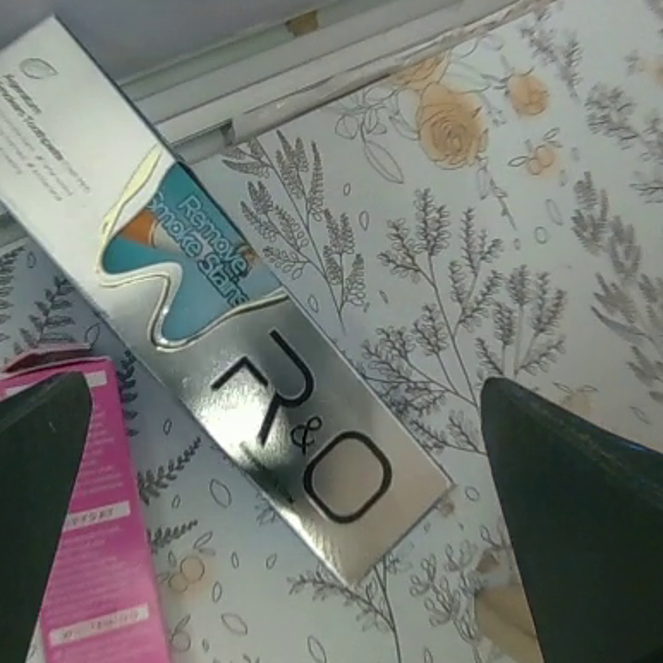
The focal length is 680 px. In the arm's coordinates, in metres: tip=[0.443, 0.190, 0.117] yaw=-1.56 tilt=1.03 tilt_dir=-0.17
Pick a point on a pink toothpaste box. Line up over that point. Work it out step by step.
Pink toothpaste box: at (105, 648)
Spot straight below the gripper: (235, 393)
Gap right in the picture ≈ -0.035 m
Gap up in the picture ≈ -0.071 m
Picture right, in the arm's axes = (cos(yaw), sin(yaw)) = (cos(-1.56), sin(-1.56)) = (0.011, -1.000)
Picture up, in the arm's axes = (-sin(yaw), cos(yaw)) = (1.000, 0.011)
Move = gap right × picture right + gap up × picture up = -0.035 × (0.011, -1.000) + (-0.071) × (1.000, 0.011) = (-0.071, 0.034) m
Target = tip + move = (0.443, 0.190) + (-0.071, 0.034) = (0.372, 0.224) m
Length of the move = √((-0.071)² + 0.034²) = 0.079 m
Already lined up (within 0.02 m)? 0.079 ≥ 0.02, so no
